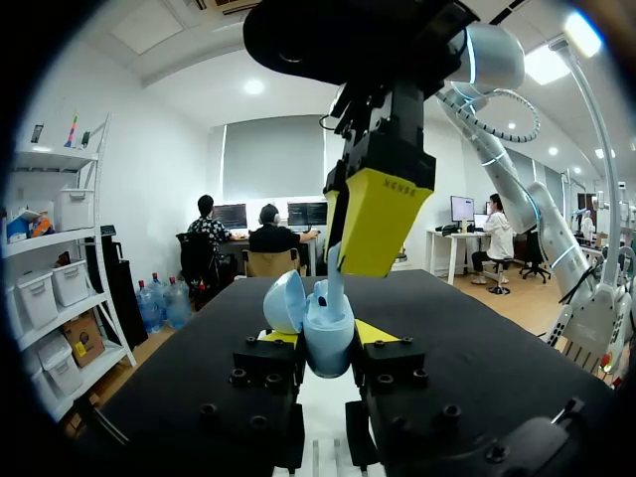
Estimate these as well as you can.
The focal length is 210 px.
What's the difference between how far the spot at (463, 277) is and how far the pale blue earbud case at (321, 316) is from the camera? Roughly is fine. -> 242 cm
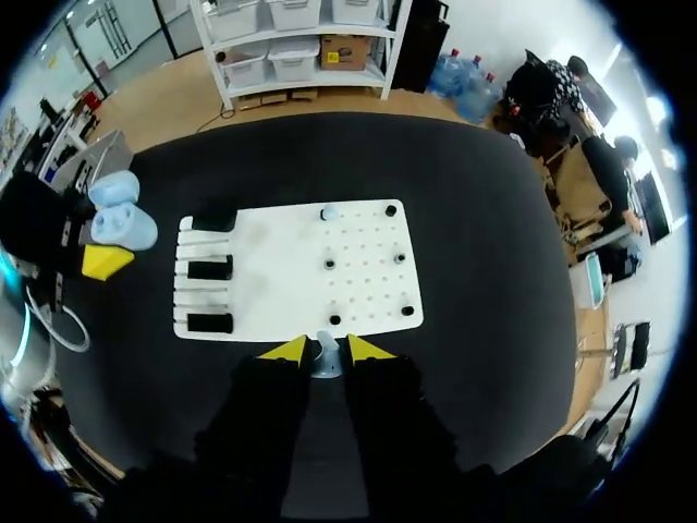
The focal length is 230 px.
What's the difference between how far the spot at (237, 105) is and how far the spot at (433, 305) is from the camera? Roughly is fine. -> 106 cm
